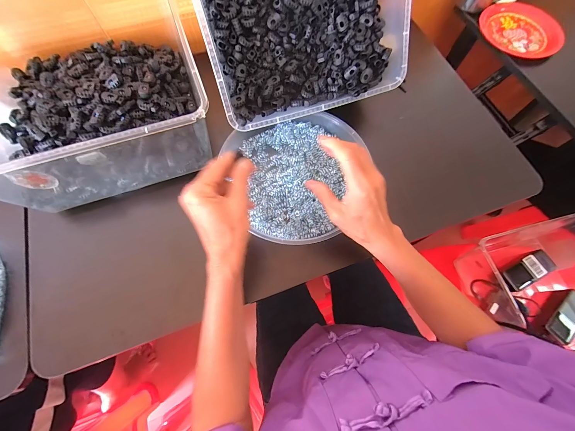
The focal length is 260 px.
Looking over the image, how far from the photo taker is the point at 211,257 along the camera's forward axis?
26.9 centimetres

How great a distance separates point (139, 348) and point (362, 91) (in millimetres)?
1120

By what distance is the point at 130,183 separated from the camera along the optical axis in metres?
0.387

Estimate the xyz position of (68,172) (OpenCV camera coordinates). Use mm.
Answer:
(-301, -59, 356)

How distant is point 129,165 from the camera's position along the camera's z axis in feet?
1.184

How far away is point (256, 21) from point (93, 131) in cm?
28.2

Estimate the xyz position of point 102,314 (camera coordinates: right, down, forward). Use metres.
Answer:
(-0.305, 0.164, 0.429)

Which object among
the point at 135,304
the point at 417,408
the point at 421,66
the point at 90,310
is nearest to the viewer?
the point at 417,408

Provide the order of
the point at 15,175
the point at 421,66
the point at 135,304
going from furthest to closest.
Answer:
the point at 421,66 → the point at 135,304 → the point at 15,175

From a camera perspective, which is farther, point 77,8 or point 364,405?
point 77,8

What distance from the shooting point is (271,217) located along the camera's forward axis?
1.291ft

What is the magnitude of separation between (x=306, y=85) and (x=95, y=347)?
1.739 ft

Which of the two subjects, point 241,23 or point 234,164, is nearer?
point 234,164

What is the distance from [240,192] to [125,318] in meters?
0.361

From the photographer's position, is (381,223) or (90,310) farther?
(90,310)

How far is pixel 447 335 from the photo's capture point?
1.070ft

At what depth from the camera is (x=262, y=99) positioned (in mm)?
402

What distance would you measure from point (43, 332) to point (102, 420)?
0.678m

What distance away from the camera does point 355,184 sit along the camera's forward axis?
0.282 meters

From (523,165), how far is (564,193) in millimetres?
422

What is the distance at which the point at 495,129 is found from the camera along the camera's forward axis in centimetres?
48.4

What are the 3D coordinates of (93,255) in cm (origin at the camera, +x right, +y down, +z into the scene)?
(-33.5, 6.8, 44.9)

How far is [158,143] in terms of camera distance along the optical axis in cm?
36.8
